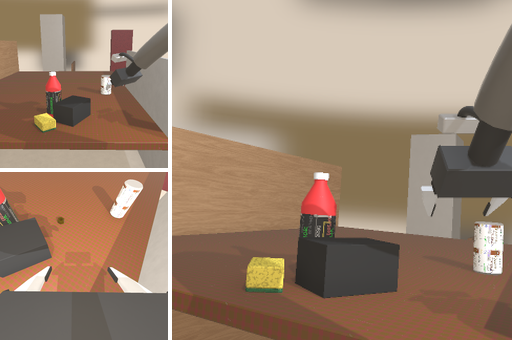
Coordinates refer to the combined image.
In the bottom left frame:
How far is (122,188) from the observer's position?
13.29 inches

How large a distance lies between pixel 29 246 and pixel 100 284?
0.22m

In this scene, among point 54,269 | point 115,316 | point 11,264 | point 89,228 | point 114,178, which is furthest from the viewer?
point 114,178

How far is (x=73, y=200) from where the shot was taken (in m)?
0.43

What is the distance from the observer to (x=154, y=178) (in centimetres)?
70.1

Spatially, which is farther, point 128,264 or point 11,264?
point 128,264

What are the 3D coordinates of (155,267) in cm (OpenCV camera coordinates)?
(38.1, 6.0, 52.1)

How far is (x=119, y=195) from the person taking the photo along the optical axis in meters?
0.36

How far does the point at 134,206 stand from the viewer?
48.9cm

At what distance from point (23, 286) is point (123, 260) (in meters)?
0.31

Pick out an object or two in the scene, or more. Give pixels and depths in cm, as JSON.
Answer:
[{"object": "nut", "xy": [60, 219], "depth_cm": 34.6}, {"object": "box", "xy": [11, 248], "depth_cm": 17.8}, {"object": "can", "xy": [126, 198], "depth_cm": 34.3}]

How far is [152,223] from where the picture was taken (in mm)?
448

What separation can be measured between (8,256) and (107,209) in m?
0.45

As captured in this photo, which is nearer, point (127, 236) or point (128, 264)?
point (128, 264)

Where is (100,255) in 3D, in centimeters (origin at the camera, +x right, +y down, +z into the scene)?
(5.6, -0.2, 31.2)

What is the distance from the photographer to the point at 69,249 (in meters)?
0.30

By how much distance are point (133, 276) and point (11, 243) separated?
363 millimetres

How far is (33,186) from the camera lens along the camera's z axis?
427 millimetres
